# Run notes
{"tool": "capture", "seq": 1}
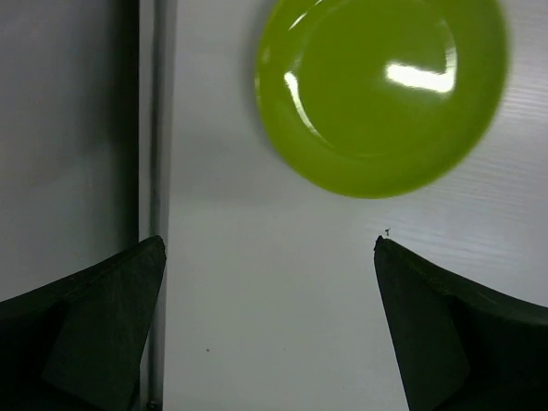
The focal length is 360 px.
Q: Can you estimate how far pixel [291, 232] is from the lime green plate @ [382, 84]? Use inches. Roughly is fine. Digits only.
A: 5
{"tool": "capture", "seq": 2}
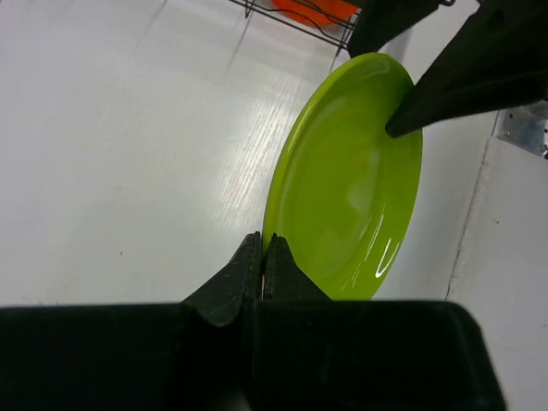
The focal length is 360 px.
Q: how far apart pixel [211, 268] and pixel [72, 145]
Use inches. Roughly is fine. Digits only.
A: 9
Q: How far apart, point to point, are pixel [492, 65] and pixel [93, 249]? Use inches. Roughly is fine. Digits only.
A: 18
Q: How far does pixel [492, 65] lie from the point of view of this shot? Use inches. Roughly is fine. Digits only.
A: 7
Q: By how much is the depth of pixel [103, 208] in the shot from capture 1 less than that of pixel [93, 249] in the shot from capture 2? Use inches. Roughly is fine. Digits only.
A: 6
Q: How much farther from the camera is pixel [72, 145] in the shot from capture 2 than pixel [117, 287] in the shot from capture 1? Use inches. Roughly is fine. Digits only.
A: 14
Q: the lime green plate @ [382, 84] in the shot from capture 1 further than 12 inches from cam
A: no
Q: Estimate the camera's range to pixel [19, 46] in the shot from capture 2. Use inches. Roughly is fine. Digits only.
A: 19
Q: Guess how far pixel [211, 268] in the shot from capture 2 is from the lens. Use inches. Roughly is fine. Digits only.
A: 18
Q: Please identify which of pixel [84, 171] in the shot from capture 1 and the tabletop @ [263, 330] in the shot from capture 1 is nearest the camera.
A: pixel [84, 171] in the shot from capture 1
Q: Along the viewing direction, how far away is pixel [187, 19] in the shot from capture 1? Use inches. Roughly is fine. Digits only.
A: 8
